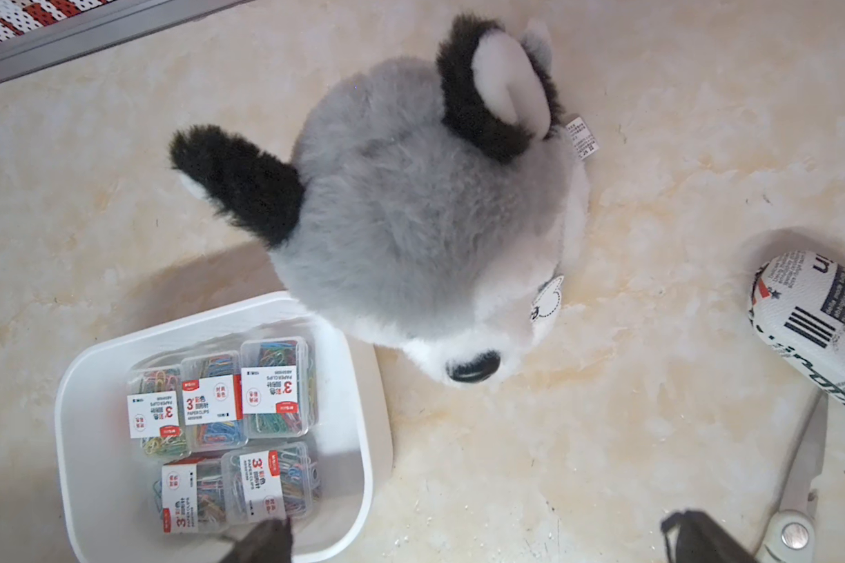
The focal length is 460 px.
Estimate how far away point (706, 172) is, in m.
0.321
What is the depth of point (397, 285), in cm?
14.3
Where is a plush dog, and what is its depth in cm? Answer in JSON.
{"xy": [420, 215], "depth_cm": 13.6}
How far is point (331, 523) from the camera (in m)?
0.330
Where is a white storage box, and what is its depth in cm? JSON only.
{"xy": [125, 551], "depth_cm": 34.8}
